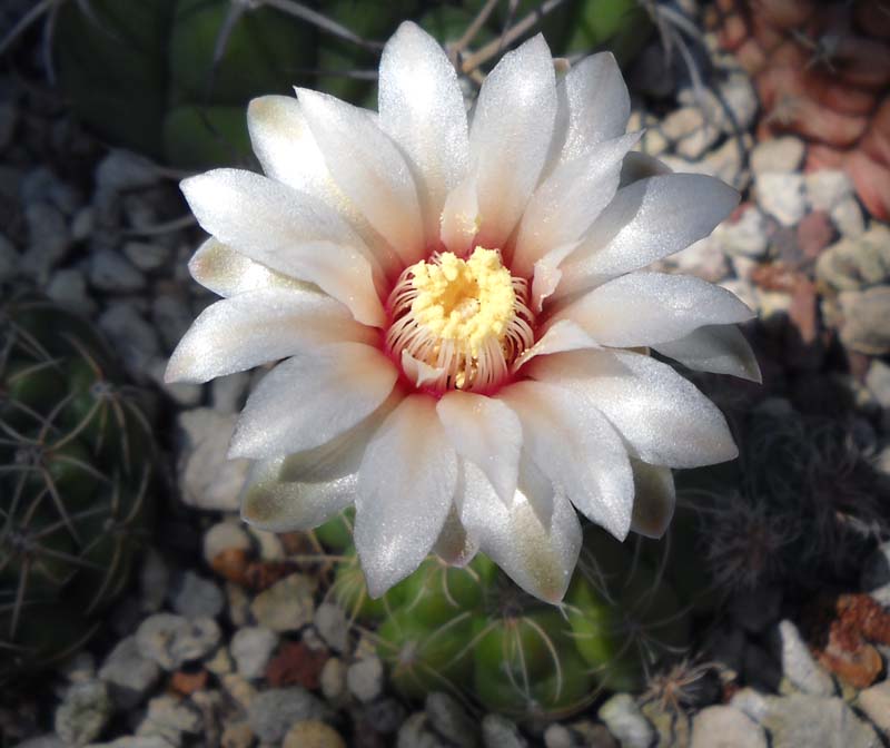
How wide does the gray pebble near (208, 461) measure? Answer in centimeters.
0.8 centimeters.
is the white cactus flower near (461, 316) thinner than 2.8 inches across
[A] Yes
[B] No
A
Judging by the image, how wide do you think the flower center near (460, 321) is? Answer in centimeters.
1.3 centimeters.
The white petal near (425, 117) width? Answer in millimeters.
8 millimeters.
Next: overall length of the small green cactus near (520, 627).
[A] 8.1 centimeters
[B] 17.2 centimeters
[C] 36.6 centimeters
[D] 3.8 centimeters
D
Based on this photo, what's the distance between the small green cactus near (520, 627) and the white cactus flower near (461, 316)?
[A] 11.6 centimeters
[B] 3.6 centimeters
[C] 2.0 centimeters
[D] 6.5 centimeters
B
